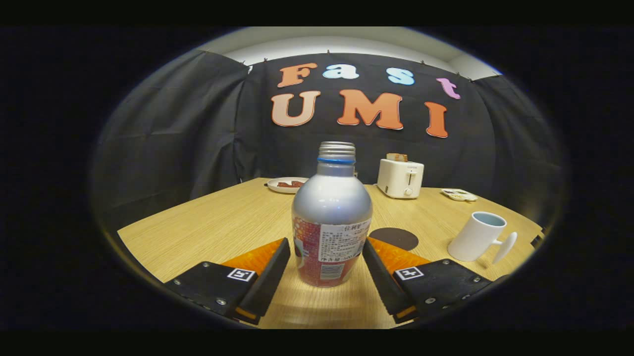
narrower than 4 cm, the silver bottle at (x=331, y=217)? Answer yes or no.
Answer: No.
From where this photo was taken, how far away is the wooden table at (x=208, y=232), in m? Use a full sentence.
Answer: The distance from the camera to the wooden table at (x=208, y=232) is 0.263 m.
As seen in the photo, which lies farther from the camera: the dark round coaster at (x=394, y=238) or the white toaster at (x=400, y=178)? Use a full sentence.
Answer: Between the dark round coaster at (x=394, y=238) and the white toaster at (x=400, y=178), the one lying at greater depth is the white toaster.
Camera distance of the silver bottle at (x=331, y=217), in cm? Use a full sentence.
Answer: Measured from the camera, the silver bottle at (x=331, y=217) is 11.2 cm away.
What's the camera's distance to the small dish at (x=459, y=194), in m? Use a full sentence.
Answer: Seen from the camera, the small dish at (x=459, y=194) lies at a depth of 0.507 m.
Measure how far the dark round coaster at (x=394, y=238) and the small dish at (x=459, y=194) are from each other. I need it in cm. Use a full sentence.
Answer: distance from the dark round coaster at (x=394, y=238) to the small dish at (x=459, y=194) is roughly 51.3 cm
